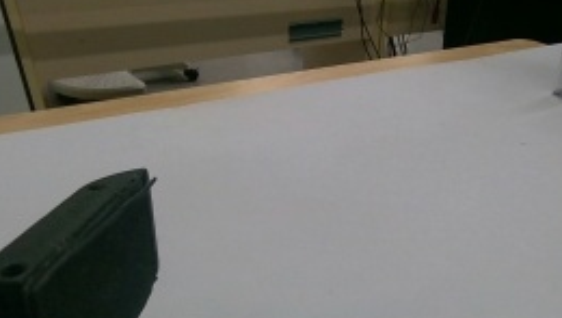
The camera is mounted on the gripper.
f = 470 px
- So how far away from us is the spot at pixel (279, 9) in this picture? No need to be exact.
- 155 cm
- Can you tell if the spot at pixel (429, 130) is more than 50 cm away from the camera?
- no
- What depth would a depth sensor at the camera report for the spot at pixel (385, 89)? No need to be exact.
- 47 cm
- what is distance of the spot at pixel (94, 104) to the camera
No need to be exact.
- 49 cm
